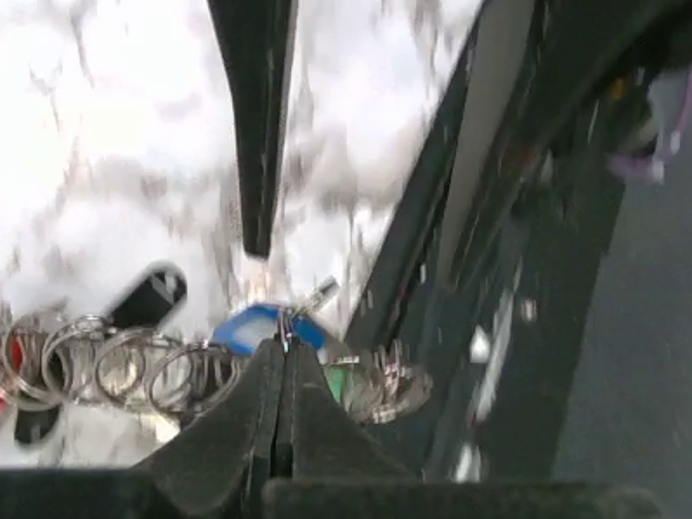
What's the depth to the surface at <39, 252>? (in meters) around 0.298 m
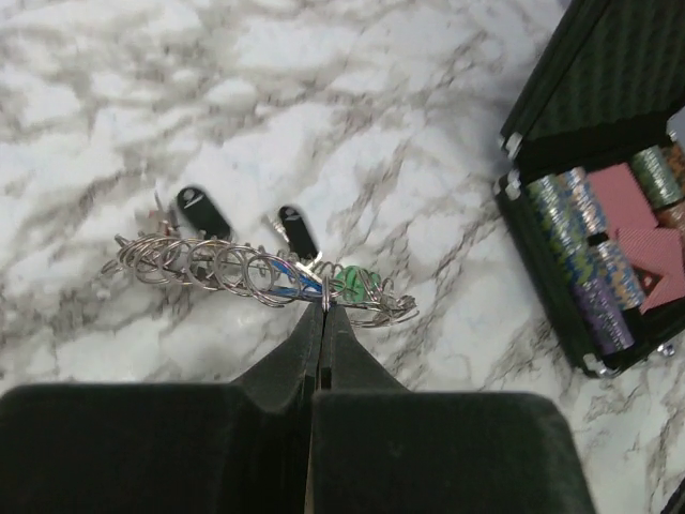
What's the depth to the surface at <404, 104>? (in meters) around 0.408 m
